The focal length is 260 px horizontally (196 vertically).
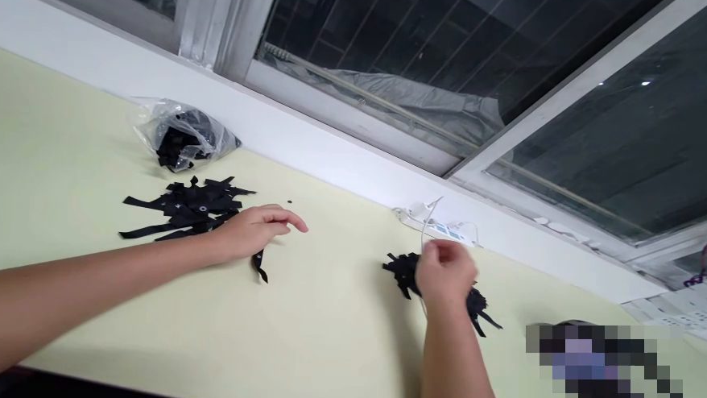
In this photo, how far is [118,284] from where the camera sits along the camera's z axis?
0.174 m

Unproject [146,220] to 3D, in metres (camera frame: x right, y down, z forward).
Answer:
(-0.266, 0.037, 0.292)

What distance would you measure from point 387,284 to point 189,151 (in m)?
0.437

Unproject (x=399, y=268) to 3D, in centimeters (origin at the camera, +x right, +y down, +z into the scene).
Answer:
(8.5, 17.9, 49.4)

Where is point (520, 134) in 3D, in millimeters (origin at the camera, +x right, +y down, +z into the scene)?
(382, -190, 707)

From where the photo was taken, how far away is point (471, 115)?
89.3 cm

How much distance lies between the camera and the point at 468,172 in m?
0.784

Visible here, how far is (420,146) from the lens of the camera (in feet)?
2.565

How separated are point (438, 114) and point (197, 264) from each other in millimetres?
925

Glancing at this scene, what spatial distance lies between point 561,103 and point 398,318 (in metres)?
0.687

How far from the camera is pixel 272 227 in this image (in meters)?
0.288

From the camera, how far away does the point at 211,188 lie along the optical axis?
411 millimetres

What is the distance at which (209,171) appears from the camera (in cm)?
45.6

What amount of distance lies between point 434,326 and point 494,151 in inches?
24.39

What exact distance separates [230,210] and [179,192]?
8.1 cm

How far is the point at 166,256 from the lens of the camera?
0.203 meters

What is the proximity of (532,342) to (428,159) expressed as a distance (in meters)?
0.596

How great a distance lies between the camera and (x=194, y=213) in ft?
1.121
